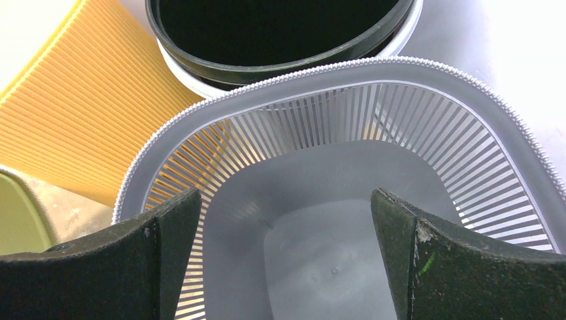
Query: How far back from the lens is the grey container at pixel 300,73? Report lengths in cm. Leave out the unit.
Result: 19.0
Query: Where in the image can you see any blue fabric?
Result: no blue fabric visible
